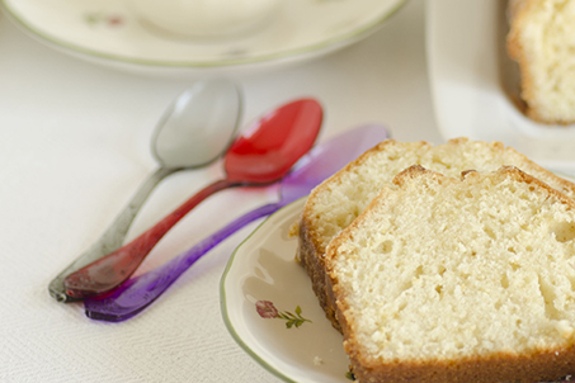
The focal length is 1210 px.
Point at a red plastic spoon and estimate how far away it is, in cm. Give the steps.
Pixel: (240, 170)
Opposite edges: (72, 297), (321, 109)
Size in pixels = √((321 − 72)² + (297 − 109)²) = 312 px
Actual size ≈ 10.6 cm
Depth = focal length × actual size / size in pixels = 1210 × 10.6 / 312 = 41.1 cm
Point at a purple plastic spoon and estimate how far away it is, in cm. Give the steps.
Pixel: (286, 193)
Opposite edges: (90, 317), (380, 124)
Size in pixels = √((380 − 90)² + (317 − 124)²) = 348 px
Actual size ≈ 11.5 cm
Depth = focal length × actual size / size in pixels = 1210 × 11.5 / 348 = 40.0 cm
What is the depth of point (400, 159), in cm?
35.9
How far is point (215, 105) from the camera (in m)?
0.43
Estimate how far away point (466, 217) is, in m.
0.33
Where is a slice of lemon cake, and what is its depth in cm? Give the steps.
Pixel: (381, 174)
Opposite edges: (300, 225), (510, 149)
Size in pixels = √((510 − 300)² + (225 − 149)²) = 223 px
Actual size ≈ 6.5 cm
Depth = focal length × actual size / size in pixels = 1210 × 6.5 / 223 = 35.3 cm
